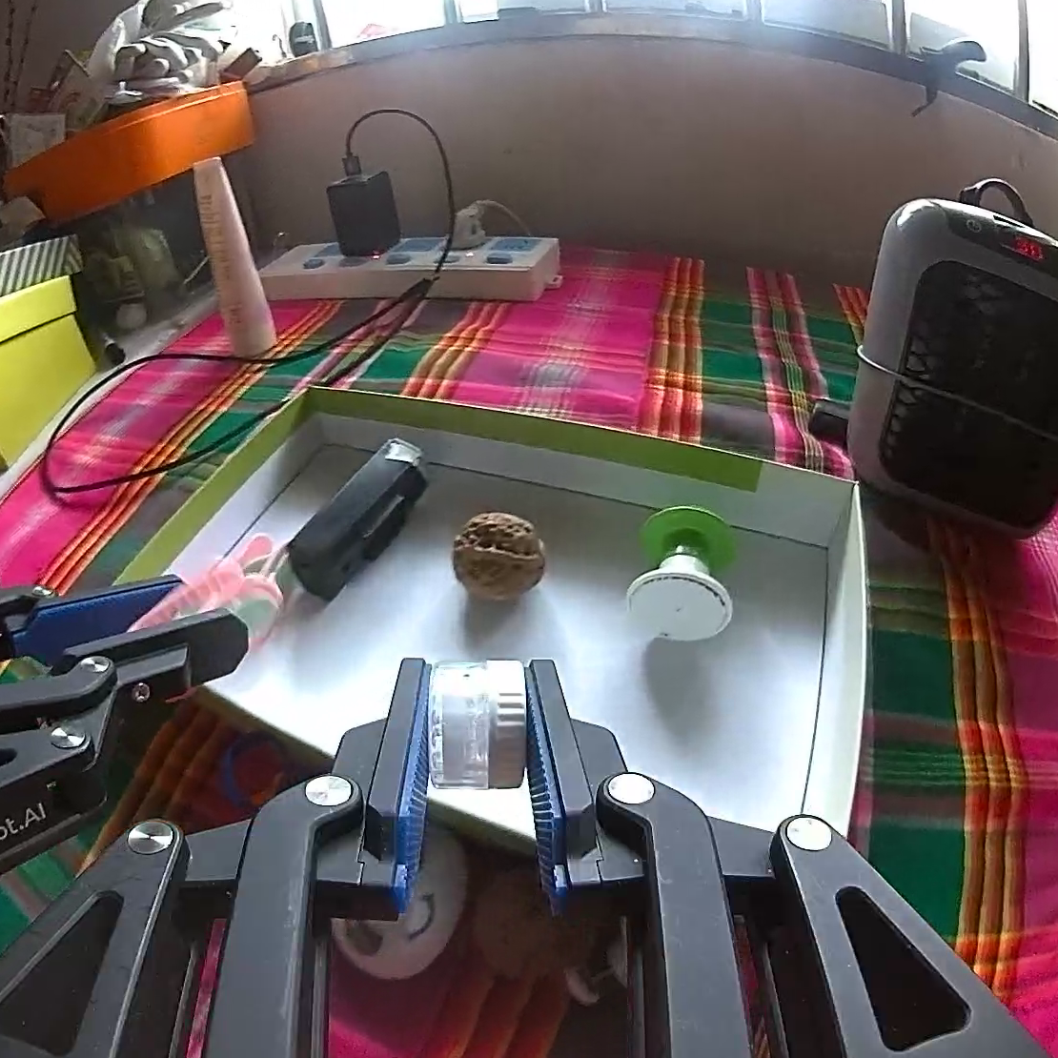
Query: After mirroring the image horizontally, which of the two has the smaller x coordinate, the walnut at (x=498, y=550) or the spool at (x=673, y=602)?
Result: the spool
Query: Suppose the frame were flipped horizontally; would the spool then be leftward of the power strip?
Result: yes
Query: Assuming identical actual sizes, which would cover more pixels: the power strip or the spool?
Result: the spool
Query: For a time-of-flight sensor at the lens, would the power strip or the walnut return its echo earlier? Answer the walnut or the power strip.
Result: the walnut
Query: If this picture were rotated 90 degrees clockwise, which of the power strip or the walnut would be further left?
Result: the walnut
